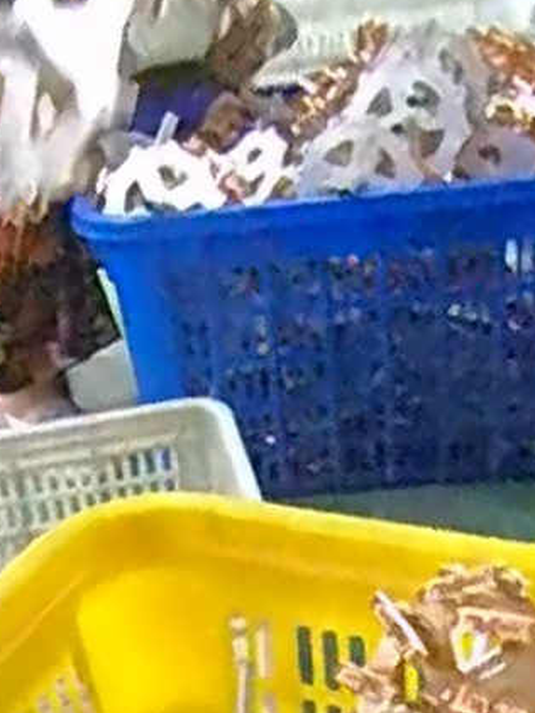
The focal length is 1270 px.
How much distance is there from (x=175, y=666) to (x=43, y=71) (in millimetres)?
441

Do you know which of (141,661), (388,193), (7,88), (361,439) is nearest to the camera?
(7,88)

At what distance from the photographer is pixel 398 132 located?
4.551 ft

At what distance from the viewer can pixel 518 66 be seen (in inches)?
64.45

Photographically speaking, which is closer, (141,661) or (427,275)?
(141,661)

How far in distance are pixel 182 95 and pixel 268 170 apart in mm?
194

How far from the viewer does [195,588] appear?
829 millimetres

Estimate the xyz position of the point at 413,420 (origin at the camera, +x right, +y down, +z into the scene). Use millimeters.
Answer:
(174, 78, 1526)

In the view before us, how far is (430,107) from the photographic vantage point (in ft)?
4.61

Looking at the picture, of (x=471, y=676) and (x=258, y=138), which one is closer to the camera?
(x=471, y=676)

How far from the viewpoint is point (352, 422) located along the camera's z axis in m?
1.53

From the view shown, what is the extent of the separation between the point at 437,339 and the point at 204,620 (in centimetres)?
71.1

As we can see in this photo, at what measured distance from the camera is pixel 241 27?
5.301 ft

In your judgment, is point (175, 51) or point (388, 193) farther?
point (175, 51)

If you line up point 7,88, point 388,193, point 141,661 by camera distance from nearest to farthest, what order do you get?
point 7,88, point 141,661, point 388,193

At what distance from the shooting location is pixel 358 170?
1386 millimetres

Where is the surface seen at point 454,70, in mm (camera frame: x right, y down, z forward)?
(198, -300, 1417)

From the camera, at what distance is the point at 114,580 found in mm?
805

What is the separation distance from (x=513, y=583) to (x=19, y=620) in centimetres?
30.7

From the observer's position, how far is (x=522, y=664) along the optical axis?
0.58m

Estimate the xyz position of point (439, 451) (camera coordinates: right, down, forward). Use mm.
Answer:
(207, 116, 1540)

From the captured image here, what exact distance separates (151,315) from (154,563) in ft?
2.32

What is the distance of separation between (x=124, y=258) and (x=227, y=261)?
0.12m
